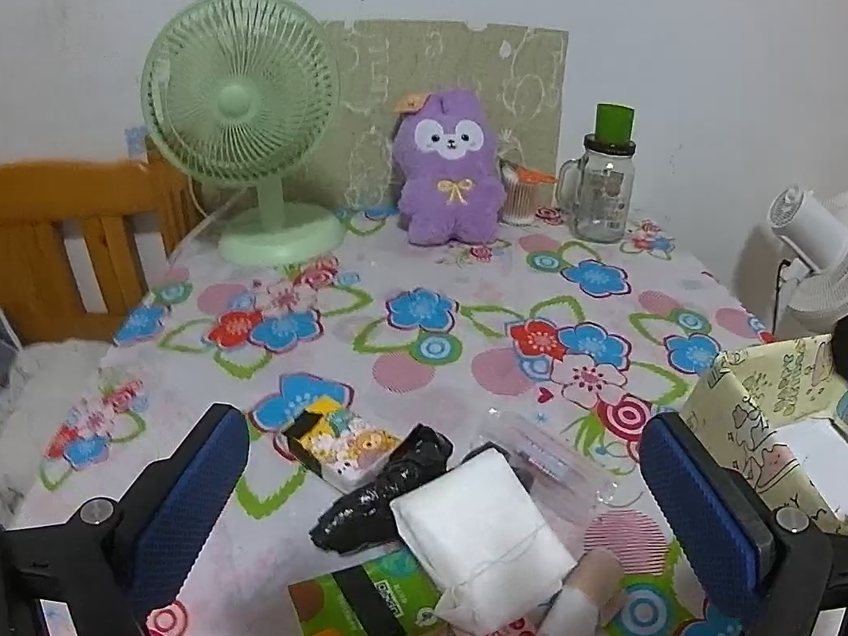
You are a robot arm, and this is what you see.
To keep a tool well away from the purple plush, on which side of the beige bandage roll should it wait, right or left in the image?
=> right
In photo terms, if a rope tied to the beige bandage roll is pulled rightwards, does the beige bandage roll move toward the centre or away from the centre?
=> away from the centre
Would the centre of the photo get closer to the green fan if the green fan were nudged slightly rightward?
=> yes
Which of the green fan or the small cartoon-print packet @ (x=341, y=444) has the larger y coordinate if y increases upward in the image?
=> the green fan
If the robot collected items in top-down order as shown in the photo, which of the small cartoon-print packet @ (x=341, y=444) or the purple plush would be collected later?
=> the small cartoon-print packet
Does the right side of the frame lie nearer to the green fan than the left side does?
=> no
